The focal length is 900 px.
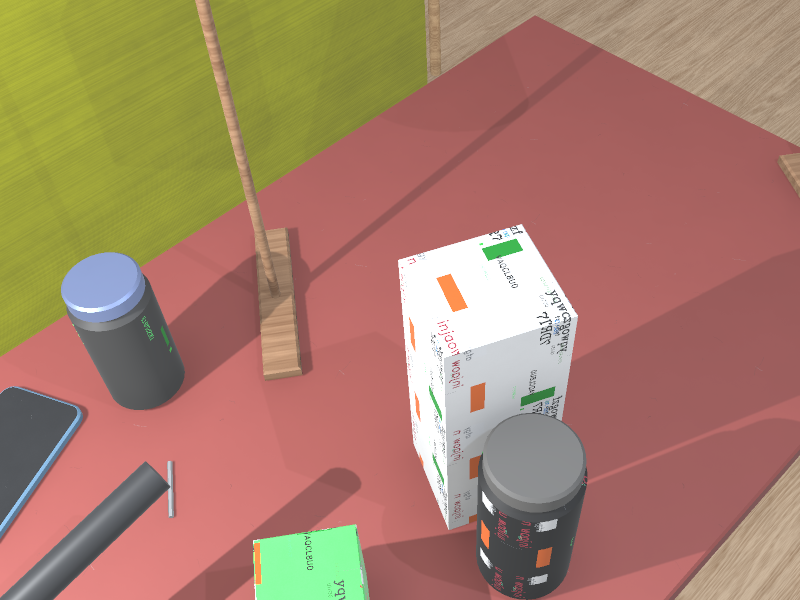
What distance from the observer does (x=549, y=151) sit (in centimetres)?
87.4

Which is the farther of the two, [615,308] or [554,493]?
[615,308]

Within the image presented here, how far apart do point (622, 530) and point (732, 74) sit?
1.861 m

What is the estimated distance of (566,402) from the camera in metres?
0.689

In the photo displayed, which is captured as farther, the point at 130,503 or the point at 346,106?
the point at 346,106

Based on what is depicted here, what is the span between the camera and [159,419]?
0.700 metres

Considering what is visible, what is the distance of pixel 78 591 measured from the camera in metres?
0.614

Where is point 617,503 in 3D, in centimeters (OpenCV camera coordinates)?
(15.4, 14.4, 63.3)

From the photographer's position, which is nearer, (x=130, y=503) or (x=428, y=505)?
(x=130, y=503)

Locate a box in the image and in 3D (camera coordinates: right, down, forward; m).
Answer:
[480,353], at (0.043, 0.029, 0.477)

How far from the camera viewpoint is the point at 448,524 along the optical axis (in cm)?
62.0

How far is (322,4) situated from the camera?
3.456 ft

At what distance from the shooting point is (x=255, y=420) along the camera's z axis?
69.4cm

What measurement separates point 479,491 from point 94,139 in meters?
0.614

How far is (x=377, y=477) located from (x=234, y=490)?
0.345 ft

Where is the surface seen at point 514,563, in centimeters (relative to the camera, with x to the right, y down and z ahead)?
(7.0, 16.1, 54.7)

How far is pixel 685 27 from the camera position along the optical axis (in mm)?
2341

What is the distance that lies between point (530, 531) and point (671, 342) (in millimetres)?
273
